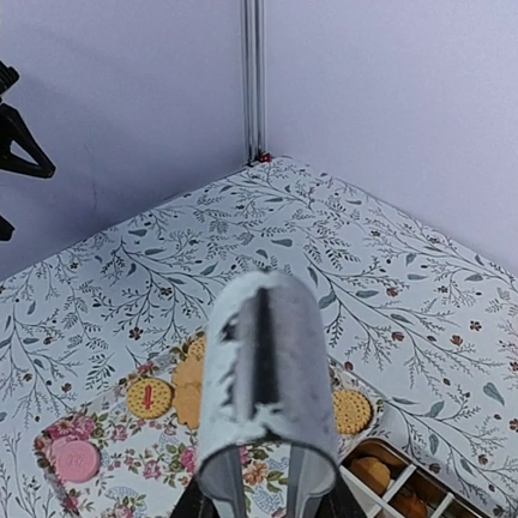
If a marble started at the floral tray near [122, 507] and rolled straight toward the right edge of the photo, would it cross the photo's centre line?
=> Yes
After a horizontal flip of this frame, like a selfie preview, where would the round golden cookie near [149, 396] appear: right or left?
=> Right
